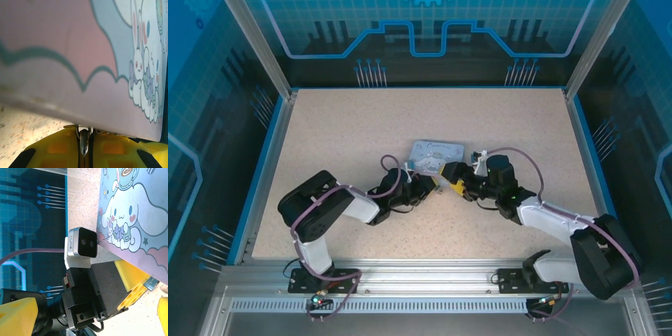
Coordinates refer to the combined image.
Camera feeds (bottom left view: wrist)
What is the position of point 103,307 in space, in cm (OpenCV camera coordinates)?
(2.2, 6.3, 15.3)

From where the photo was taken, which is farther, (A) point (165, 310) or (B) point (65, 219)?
(B) point (65, 219)

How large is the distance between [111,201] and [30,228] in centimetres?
63.2

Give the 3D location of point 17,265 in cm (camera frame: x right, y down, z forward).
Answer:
(-32.3, 6.4, 69.0)

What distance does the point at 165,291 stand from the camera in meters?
0.18

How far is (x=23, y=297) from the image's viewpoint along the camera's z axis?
0.18 metres

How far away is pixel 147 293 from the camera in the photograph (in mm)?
214

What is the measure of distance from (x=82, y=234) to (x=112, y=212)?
2.19 inches

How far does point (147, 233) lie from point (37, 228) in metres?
0.70

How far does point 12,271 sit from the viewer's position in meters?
0.68

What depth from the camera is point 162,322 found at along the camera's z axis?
0.08 m

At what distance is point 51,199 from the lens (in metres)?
0.75

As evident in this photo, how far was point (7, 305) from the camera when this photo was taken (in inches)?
3.19

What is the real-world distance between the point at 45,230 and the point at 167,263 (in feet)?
2.36

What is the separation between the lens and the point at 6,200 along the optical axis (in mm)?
678

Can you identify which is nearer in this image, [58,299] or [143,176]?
[143,176]

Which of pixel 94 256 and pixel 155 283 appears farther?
pixel 94 256
